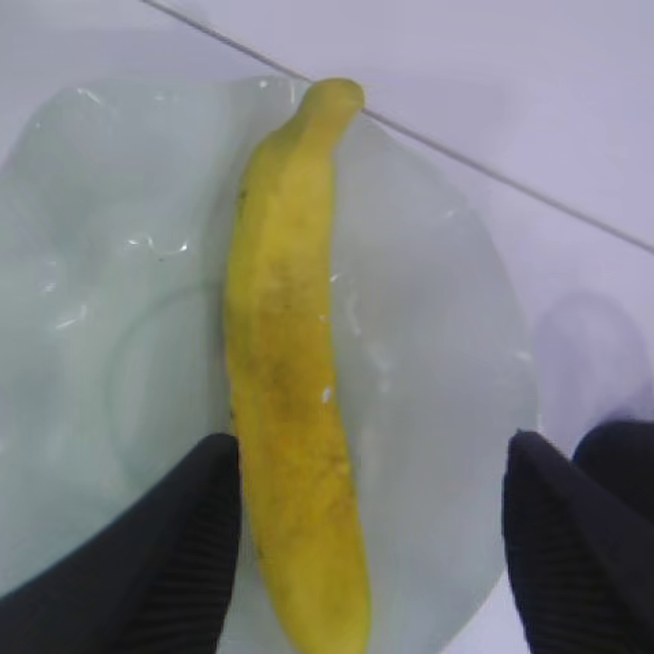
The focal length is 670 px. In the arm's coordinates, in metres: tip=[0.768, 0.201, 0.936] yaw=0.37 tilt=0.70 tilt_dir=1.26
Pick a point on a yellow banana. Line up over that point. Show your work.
Yellow banana: at (286, 397)
Where the gripper would land: (177, 443)
Offset right in the picture ≈ 0.032 m
Offset up in the picture ≈ 0.018 m
Picture right, in the arm's axes = (cos(yaw), sin(yaw)) = (cos(0.37), sin(0.37)) = (0.932, 0.362)
Picture up, in the arm's axes = (-sin(yaw), cos(yaw)) = (-0.362, 0.932)
Move = offset right · picture right + offset up · picture up = 0.032 · (0.932, 0.362) + 0.018 · (-0.362, 0.932) = (0.023, 0.028) m
Target = tip + move = (0.768, 0.201) + (0.023, 0.028) = (0.791, 0.229) m
Distance to move = √(0.023² + 0.028²) = 0.036 m
Lined up already (within 0.02 m)? 0.036 ≥ 0.02, so no
